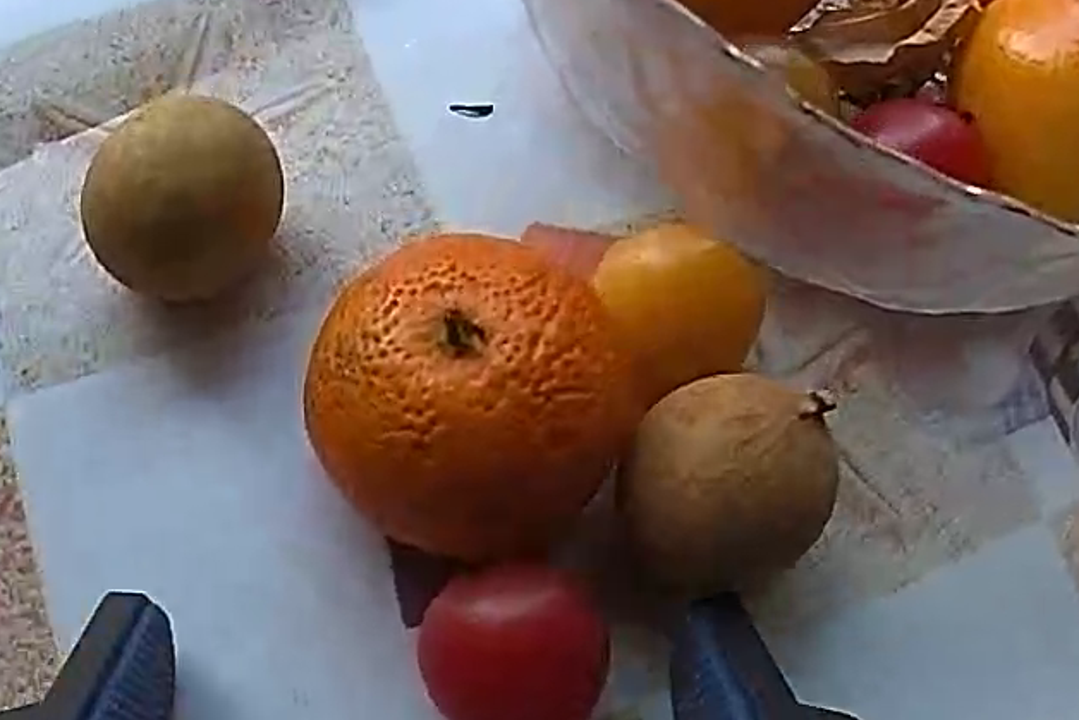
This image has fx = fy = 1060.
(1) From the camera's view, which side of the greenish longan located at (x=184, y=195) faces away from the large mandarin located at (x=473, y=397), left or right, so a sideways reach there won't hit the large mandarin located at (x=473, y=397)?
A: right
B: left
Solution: B
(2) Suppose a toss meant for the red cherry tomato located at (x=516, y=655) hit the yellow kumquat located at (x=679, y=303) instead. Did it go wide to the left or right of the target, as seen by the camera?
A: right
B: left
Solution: A
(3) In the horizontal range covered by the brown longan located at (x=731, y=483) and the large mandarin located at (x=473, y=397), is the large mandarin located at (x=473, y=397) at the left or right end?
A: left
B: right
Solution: A
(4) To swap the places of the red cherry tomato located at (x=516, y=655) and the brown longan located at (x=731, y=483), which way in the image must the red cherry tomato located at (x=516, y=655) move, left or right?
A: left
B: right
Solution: B
